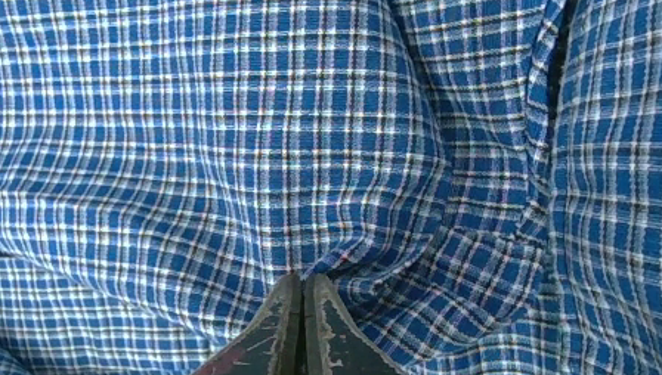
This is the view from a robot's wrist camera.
### how far away is the surface at (579, 174) from the camera in this shot
Answer in a sentence.
From the viewpoint of this photo, the surface at (579, 174) is 12.6 cm away.

### Has the surface at (167, 167) got more than 10 cm of space between it and the camera?
Yes.

### the depth at the surface at (42, 306)? Answer in a sentence.
As far as I can tell, the surface at (42, 306) is 22.2 cm from the camera.

### Depth reading at the surface at (123, 71)? Answer in a sentence.
Measured from the camera, the surface at (123, 71) is 19.2 cm away.

### By how much does the camera's distance to the surface at (439, 301) exceed its distance to the surface at (318, 312)? Answer in a sentence.
The front-to-back separation from the surface at (318, 312) back to the surface at (439, 301) is 5.8 cm.

